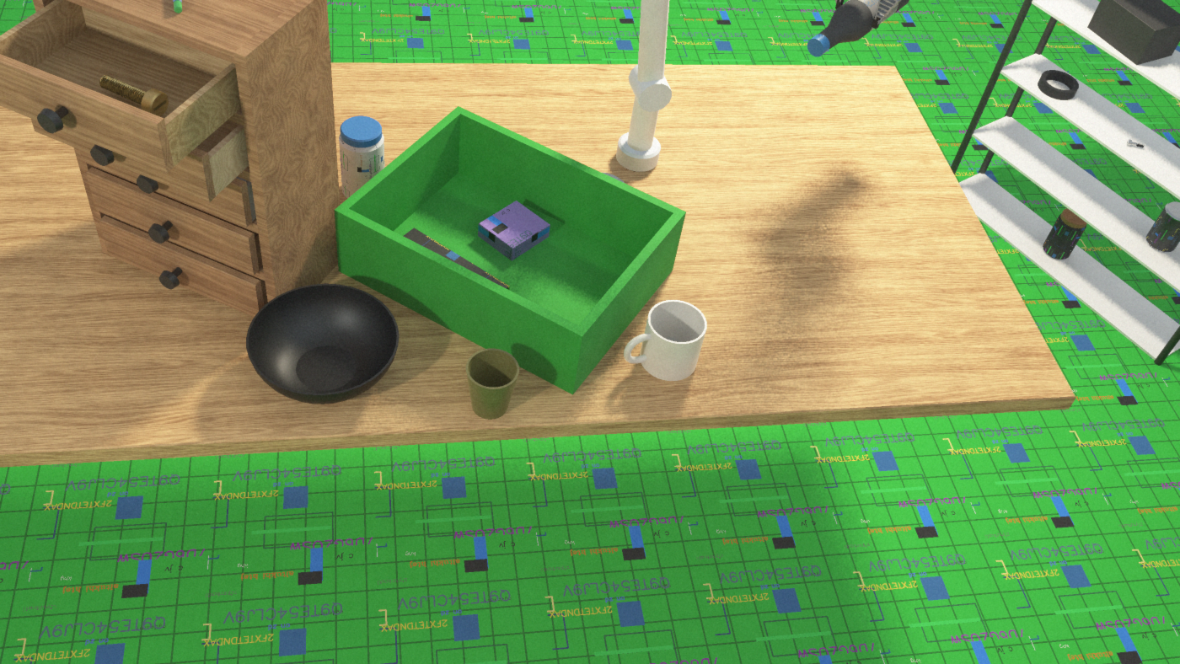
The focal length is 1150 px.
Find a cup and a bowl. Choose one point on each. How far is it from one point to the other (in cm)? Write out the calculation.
Cup: at (491, 375), depth ≈ 153.4 cm
Bowl: at (323, 343), depth ≈ 157.5 cm
Difference in the image plane ≈ 23.8 cm
Depth difference = 157.5 − 153.4 = 4.1 cm
Distance = √(difference in the image plane² + depth difference²) = √(23.8² + 4.1²) = 24.2 cm
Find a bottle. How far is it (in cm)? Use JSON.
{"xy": [848, 24], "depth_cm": 178.1}
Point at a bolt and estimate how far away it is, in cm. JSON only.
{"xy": [145, 99], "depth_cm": 128.4}
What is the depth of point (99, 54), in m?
1.371
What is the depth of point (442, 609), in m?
2.236
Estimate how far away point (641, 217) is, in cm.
170.2
